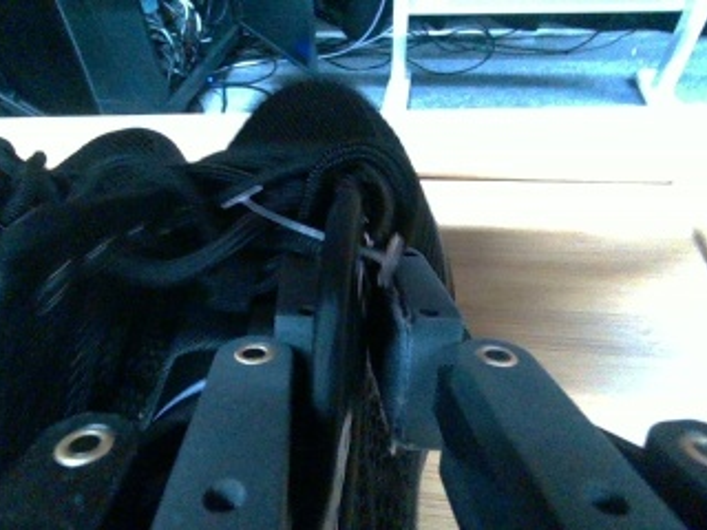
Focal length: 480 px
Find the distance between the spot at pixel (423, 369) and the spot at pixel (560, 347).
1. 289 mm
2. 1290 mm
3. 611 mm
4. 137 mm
4.

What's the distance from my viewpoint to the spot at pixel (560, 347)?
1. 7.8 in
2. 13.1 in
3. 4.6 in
1.

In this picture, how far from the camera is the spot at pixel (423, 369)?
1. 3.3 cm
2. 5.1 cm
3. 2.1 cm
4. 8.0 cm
4.

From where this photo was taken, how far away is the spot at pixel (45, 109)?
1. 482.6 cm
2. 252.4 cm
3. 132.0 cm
3.

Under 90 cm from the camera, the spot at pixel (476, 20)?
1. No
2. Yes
1.

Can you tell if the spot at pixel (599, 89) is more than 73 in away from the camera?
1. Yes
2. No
2.

